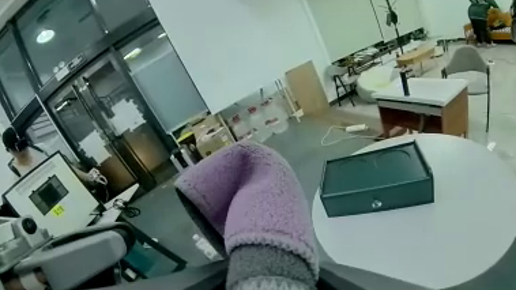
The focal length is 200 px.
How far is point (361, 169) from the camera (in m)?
0.448
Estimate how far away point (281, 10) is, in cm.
289.3
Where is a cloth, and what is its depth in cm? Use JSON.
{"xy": [247, 202], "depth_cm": 9.0}
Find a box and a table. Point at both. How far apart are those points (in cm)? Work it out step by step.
Box: at (379, 177), depth ≈ 40.0 cm
Table: at (455, 232), depth ≈ 28.4 cm
Difference in the image plane ≈ 13.7 cm
Depth difference = 40.0 − 28.4 = 11.6 cm
Distance = √(difference in the image plane² + depth difference²) = √(13.7² + 11.6²) = 18.0 cm
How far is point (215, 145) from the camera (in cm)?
265.1
